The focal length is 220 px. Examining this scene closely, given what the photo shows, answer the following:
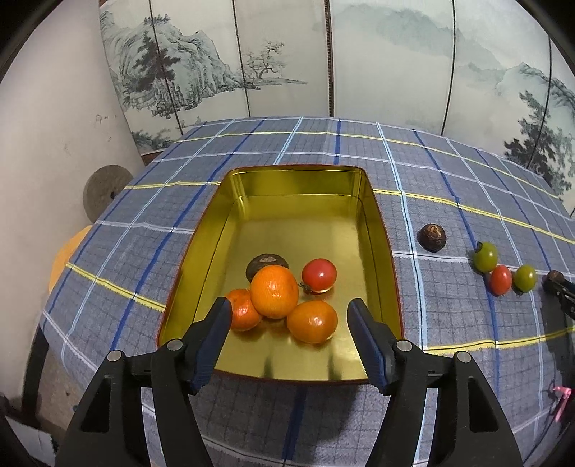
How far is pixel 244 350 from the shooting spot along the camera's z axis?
17.4 centimetres

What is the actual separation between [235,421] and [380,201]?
0.306m

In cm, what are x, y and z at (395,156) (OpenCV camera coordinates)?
(21.1, -17.0, 37.3)

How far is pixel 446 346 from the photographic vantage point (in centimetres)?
15.0

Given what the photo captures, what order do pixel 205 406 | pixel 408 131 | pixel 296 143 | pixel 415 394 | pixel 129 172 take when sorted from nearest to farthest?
pixel 415 394 < pixel 205 406 < pixel 296 143 < pixel 408 131 < pixel 129 172

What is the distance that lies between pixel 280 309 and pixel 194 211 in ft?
0.720

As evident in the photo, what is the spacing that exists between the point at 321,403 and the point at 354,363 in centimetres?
4.3

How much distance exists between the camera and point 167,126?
116.0 centimetres

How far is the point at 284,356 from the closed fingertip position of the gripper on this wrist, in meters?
0.072

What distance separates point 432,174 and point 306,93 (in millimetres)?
717

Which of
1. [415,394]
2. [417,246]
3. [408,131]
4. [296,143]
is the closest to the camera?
[415,394]

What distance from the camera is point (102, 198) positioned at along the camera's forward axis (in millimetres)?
1088

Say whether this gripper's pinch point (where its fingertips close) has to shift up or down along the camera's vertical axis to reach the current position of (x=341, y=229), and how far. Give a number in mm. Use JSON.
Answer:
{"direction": "up", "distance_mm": 51}

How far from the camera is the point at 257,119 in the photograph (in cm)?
56.2

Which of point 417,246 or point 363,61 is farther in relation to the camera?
point 363,61

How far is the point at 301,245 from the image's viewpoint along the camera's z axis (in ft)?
0.802

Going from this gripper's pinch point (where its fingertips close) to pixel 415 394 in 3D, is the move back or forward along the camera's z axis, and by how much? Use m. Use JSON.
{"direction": "back", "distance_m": 0.084}

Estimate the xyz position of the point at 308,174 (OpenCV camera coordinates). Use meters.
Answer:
(0.027, -0.088, 0.273)

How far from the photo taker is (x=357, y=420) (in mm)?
125

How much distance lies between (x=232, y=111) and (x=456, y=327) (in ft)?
4.260

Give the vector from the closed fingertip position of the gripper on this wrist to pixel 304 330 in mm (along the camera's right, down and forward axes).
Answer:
(13, 32, 27)

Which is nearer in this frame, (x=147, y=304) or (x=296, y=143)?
(x=147, y=304)

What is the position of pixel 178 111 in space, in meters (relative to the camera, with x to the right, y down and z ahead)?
(-0.684, -0.819, 1.073)

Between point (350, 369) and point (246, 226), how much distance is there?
199mm

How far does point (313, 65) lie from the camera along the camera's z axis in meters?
0.671

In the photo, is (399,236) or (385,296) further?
(399,236)

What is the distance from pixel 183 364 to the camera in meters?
0.064
